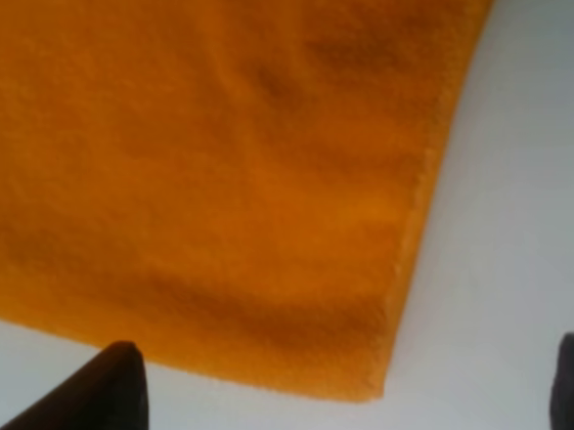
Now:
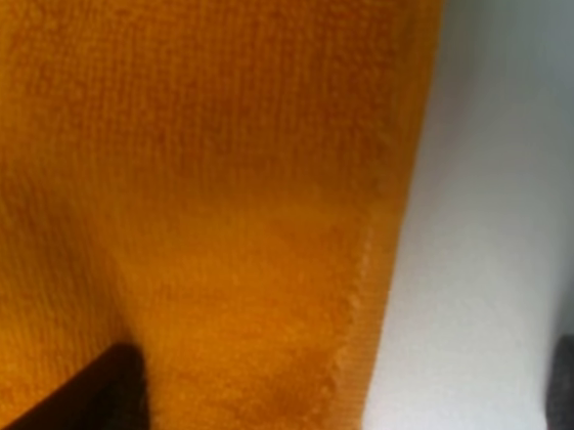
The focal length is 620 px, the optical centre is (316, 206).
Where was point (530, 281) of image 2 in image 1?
[500, 250]
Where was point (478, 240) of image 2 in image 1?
[474, 224]
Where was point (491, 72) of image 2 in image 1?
[488, 137]
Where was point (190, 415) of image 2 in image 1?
[307, 303]
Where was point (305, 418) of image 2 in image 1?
[369, 314]
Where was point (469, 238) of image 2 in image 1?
[469, 222]
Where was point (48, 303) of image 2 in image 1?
[245, 230]
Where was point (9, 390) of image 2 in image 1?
[214, 276]
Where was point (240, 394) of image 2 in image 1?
[336, 296]
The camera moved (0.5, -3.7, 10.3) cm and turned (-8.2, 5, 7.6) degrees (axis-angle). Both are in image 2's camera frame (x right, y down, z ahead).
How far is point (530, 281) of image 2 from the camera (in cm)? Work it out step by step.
In image 1: (500, 250)
Lens distortion: small
Corrected for the turn = (500, 250) rotated by (8.2, -5, -7.6) degrees = (441, 141)
Shift in y = 141 - 281 = -140 px
Pixels from centre = 141 - 206 = -65 px
Depth = (focal length × move down - pixels from centre × move ahead) / shift = (620 × (-3.7) - (-65) × 10.3) / (-140) = (-2294 - (-669.5)) / (-140) = -1624.5 / (-140) = 11.6 cm
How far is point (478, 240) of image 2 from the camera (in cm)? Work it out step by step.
In image 1: (474, 224)
Lens distortion: small
Corrected for the turn = (474, 224) rotated by (8.2, -5, -7.6) degrees = (414, 118)
Shift in y = 118 - 240 = -122 px
Pixels from centre = 118 - 206 = -88 px
Depth = (focal length × move down - pixels from centre × move ahead) / shift = (620 × (-3.7) - (-88) × 10.3) / (-122) = (-2294 - (-906.4)) / (-122) = -1387.6 / (-122) = 11.4 cm
